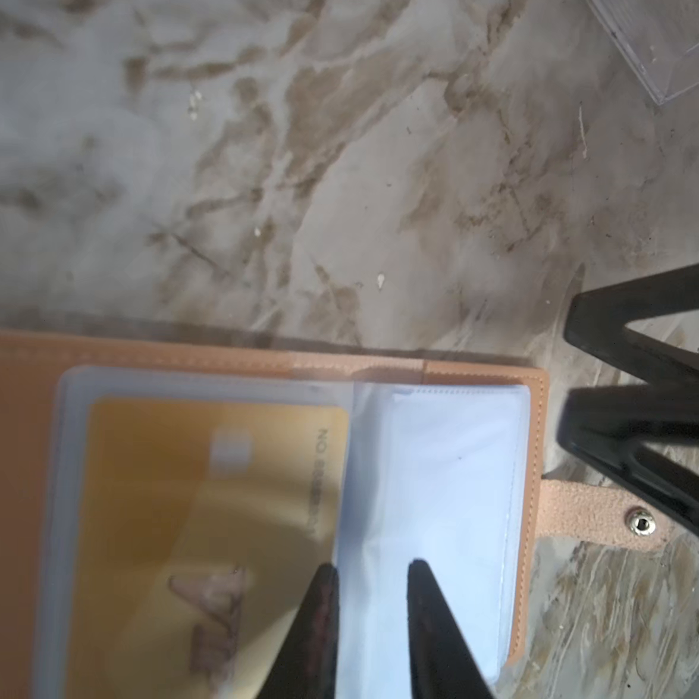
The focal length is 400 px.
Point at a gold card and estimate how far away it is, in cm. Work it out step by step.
Position in the image: (211, 482)
Edge pixels: (77, 542), (321, 562)
Span in pixels = sqrt((321 - 77)^2 + (562 - 542)^2) = 245 px
Actual span: about 5.1 cm
Depth = focal length * actual span / span in pixels = 400 * 5.1 / 245 = 8.3 cm
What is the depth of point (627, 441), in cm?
8.2
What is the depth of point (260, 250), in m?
0.097
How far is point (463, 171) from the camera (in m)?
0.128
